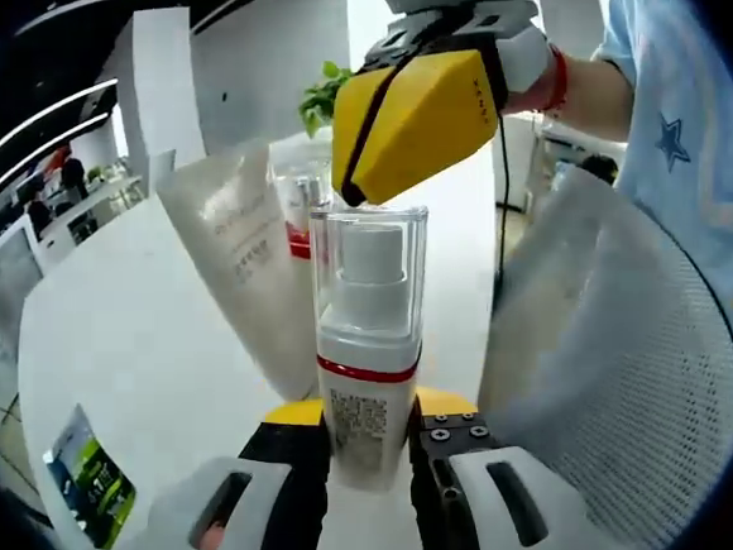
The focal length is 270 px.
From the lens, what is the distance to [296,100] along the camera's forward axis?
2371 millimetres

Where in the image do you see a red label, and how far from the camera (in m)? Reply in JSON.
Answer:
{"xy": [300, 248], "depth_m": 0.139}

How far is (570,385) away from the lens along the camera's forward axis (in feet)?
0.486

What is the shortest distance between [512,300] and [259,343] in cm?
25.0

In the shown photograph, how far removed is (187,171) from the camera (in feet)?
0.229

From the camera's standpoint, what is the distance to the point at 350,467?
0.086 meters

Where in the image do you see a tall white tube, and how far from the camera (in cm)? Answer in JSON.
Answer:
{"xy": [245, 252], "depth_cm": 10.0}

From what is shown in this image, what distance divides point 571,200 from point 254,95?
11.097 ft

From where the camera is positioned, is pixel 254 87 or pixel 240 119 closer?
pixel 254 87

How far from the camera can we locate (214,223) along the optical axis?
83 mm

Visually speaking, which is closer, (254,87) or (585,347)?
(585,347)

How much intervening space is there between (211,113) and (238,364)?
3.816 m

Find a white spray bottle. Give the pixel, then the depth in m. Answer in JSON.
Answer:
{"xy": [367, 359], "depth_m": 0.067}

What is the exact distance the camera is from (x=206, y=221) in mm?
80

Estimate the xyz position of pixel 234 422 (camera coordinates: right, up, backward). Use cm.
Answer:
(-10.5, -12.0, -17.3)

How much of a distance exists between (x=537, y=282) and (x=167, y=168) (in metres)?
2.062

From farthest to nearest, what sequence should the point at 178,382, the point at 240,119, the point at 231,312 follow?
the point at 240,119, the point at 178,382, the point at 231,312

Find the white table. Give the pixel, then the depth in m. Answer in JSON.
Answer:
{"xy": [142, 347], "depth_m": 0.228}

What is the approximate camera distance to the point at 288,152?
1.009 meters

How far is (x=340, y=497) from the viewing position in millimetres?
132

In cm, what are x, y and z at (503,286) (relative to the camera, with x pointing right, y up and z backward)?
(16.1, -1.4, -28.7)

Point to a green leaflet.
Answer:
(89,479)
